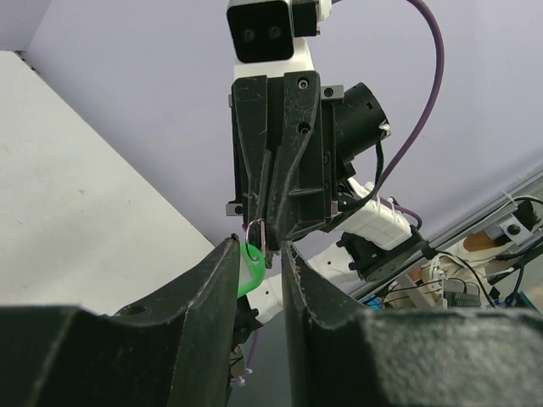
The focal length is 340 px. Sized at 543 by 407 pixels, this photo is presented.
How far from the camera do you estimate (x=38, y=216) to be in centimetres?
56.5

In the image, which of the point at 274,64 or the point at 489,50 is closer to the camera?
the point at 274,64

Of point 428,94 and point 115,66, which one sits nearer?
point 428,94

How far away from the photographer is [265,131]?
0.665 feet

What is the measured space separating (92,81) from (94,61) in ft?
0.162

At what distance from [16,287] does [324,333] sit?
0.578m

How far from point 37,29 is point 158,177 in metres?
0.450

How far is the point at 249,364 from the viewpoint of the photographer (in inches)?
27.86

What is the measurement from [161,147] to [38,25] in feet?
1.318

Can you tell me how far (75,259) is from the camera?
1.857 ft

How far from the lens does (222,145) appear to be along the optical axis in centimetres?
81.6

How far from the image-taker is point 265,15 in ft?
0.694

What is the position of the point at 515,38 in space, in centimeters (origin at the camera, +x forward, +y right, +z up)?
(62.1, 46.2, 31.8)

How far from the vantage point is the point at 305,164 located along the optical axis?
0.220m

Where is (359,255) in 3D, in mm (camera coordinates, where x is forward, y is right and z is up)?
(548, 147, -79)

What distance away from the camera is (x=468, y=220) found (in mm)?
730

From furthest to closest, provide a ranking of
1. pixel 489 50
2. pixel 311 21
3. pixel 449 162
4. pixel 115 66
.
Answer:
1. pixel 115 66
2. pixel 449 162
3. pixel 489 50
4. pixel 311 21
